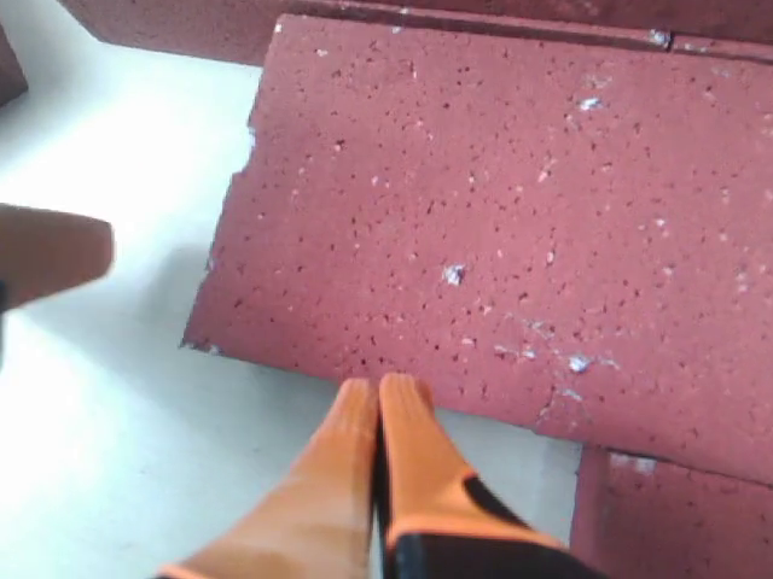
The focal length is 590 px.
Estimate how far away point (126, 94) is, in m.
0.262
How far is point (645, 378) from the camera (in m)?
0.163
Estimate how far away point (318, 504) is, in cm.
7.3
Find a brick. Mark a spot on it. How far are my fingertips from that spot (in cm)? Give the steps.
Where the fingertips would meet: at (381, 420), depth ≈ 12.0 cm
Brick: at (594, 180), depth ≈ 17.8 cm
Forward = object depth − fingertip depth = 17.8 − 12.0 = 5.8 cm
Right of the fingertips ≈ 6.3 cm
Down from the fingertips ≈ -5.6 cm
Total distance = √(forward² + right² + down²) = √(5.8² + 6.3² + (-5.6)²) = 10.2 cm
